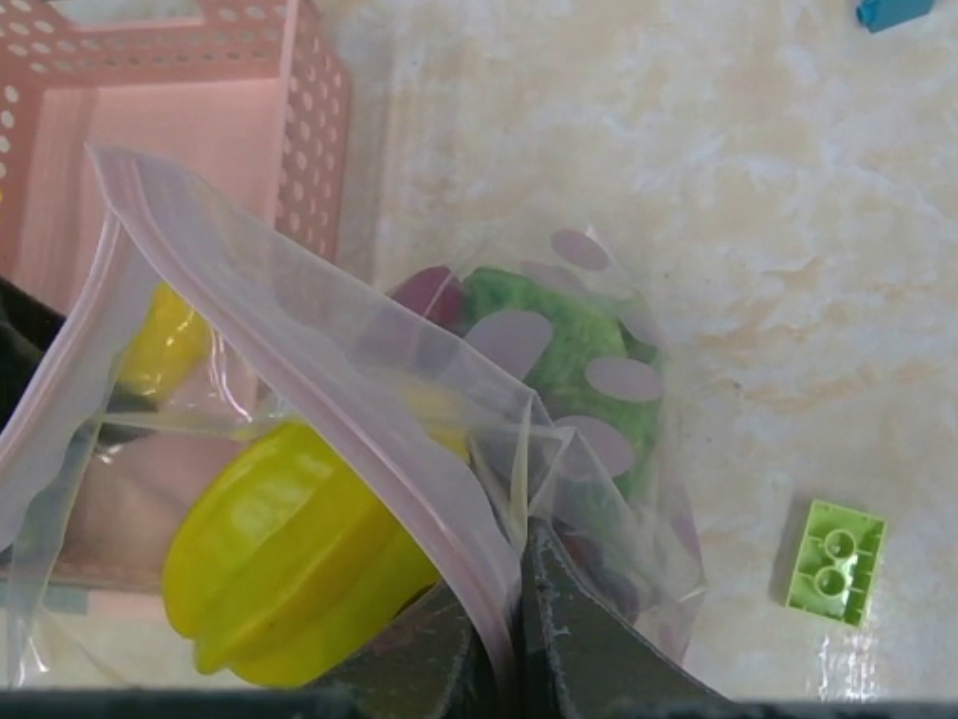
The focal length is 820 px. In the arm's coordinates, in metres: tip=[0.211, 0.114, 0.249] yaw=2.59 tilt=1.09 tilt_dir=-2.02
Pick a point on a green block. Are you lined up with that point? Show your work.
Green block: pixel (833, 573)
Going straight down, the gripper lands at: (513, 530)
Error right in the picture: about 0.093 m
Error up in the picture: about -0.002 m
Picture right, in the arm's axes = (cos(yaw), sin(yaw)) = (cos(2.59), sin(2.59)) = (-0.852, 0.524)
Picture up, in the arm's axes = (-sin(yaw), cos(yaw)) = (-0.524, -0.852)
Move = error right * picture right + error up * picture up = 0.093 * (-0.852, 0.524) + (-0.002) * (-0.524, -0.852) = (-0.078, 0.050) m
New position = tip + move = (0.211, 0.114) + (-0.078, 0.050) = (0.133, 0.164) m
Distance to move = sqrt((-0.078)^2 + 0.050^2) = 0.093 m
Lined up (within 0.02 m)? 0.093 >= 0.02, so no
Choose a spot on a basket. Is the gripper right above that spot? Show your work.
Basket: pixel (213, 90)
Going straight down, the gripper lands at: (513, 530)
Error right in the picture: about -0.218 m
Error up in the picture: about 0.261 m
Picture right, in the arm's axes = (cos(yaw), sin(yaw)) = (cos(2.59), sin(2.59)) = (-0.852, 0.524)
Picture up, in the arm's axes = (-sin(yaw), cos(yaw)) = (-0.524, -0.852)
Move = error right * picture right + error up * picture up = -0.218 * (-0.852, 0.524) + 0.261 * (-0.524, -0.852) = (0.049, -0.337) m
New position = tip + move = (0.211, 0.114) + (0.049, -0.337) = (0.260, -0.223) m
Distance to move = sqrt(0.049^2 + (-0.337)^2) = 0.341 m
Lined up (within 0.02 m)? 0.341 >= 0.02, so no
